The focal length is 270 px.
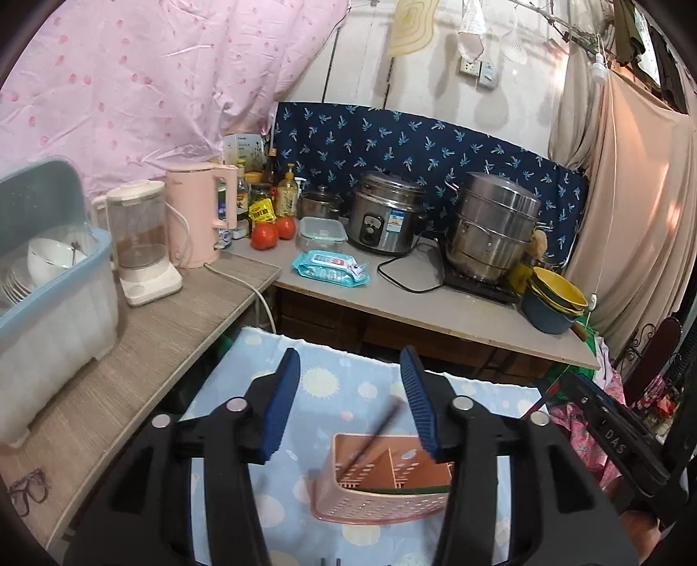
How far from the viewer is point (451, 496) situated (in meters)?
0.045

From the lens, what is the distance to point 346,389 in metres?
0.431

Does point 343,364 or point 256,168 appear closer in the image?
point 343,364

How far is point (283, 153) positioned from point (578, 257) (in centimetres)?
140.2

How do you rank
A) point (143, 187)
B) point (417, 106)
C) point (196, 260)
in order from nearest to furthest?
point (143, 187) → point (196, 260) → point (417, 106)

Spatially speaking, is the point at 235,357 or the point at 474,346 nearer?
the point at 235,357

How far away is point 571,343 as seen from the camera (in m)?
0.649

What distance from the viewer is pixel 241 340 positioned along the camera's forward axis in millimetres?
475

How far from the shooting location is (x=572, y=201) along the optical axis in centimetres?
81.3

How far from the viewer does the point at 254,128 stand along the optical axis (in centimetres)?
96.7

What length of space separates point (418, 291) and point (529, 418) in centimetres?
68.7

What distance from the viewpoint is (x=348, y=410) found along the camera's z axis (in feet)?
1.296

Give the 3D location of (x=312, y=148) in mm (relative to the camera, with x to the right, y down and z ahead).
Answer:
(-163, -592, 1074)

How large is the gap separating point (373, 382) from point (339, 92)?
118.7 cm

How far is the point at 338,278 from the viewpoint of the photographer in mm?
691

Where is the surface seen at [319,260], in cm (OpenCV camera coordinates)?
(-7.9, -5.8, 70.5)

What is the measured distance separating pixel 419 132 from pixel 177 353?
1069 mm

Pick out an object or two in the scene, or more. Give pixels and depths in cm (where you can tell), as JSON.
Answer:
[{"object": "pink perforated utensil basket", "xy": [384, 487]}, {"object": "blurred dark chopstick", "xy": [374, 435], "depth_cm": 22.0}, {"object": "blue dish bin", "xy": [52, 278]}, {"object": "grey-wood side table", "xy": [144, 340], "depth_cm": 35.6}, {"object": "light blue dotted cloth", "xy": [340, 392], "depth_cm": 42.2}]
